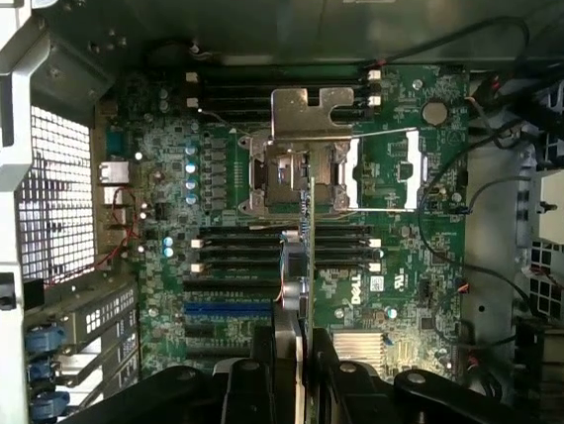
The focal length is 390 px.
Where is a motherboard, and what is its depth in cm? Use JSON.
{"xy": [216, 205], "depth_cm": 33.1}
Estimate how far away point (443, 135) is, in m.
0.323
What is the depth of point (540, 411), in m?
0.267
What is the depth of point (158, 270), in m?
0.344
